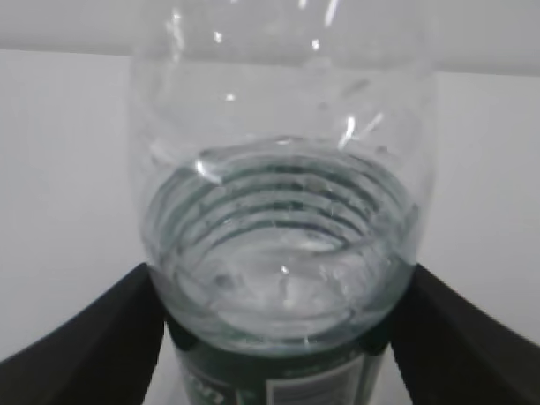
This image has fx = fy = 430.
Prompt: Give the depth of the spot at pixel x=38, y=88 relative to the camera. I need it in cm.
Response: 34

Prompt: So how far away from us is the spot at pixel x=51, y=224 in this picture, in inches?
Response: 9

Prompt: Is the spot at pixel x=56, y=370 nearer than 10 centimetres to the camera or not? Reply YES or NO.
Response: YES

